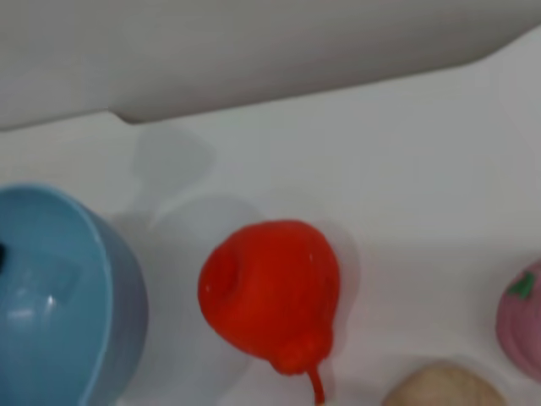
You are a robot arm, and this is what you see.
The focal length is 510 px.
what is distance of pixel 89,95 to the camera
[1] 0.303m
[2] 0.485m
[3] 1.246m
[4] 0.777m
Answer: 2
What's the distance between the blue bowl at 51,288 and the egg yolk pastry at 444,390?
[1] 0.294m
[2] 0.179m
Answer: 1
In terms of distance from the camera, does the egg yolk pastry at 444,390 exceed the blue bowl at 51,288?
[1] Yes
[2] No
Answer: 2
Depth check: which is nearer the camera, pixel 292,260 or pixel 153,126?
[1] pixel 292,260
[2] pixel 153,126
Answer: 1
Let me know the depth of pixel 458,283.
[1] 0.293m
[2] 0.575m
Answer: 1
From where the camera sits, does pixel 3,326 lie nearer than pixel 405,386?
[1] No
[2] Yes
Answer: 1
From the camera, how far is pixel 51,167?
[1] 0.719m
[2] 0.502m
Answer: 2
